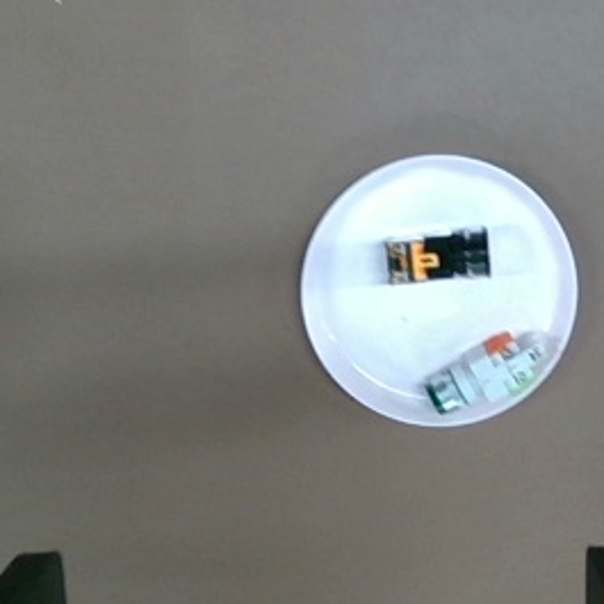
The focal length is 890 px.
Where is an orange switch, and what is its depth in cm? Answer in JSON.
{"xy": [438, 256], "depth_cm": 57.1}
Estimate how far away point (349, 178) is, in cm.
60.1
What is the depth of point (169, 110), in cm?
59.4
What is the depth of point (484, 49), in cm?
58.9
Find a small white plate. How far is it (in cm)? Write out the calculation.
Pixel: (361, 338)
Edges: (302, 291), (577, 291)
Size in the image = 577 - 302 = 275 px
Physical size ≈ 18.6 cm
Distance from the camera = focal length · physical size / size in the image = 890 · 18.6 / 275 = 60.2 cm
